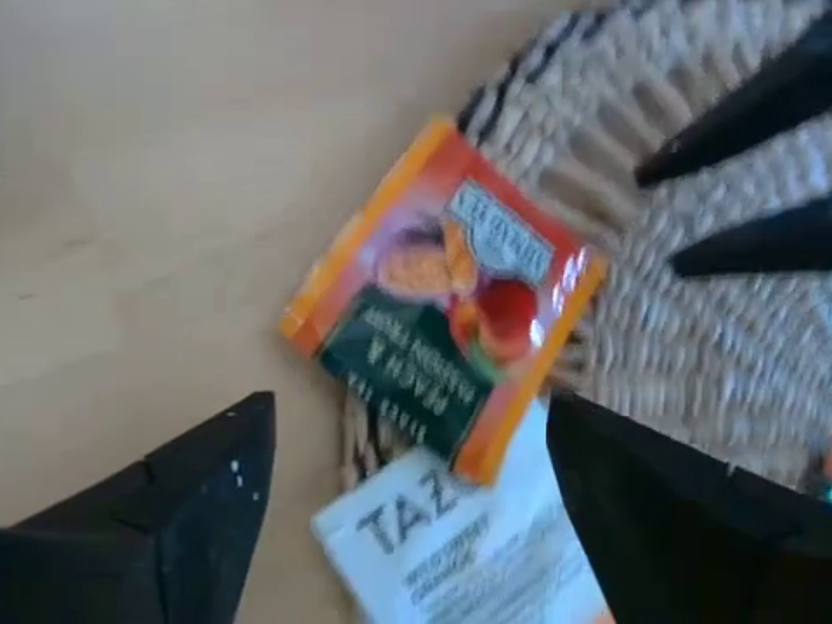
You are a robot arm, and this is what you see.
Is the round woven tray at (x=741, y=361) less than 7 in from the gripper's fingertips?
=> yep
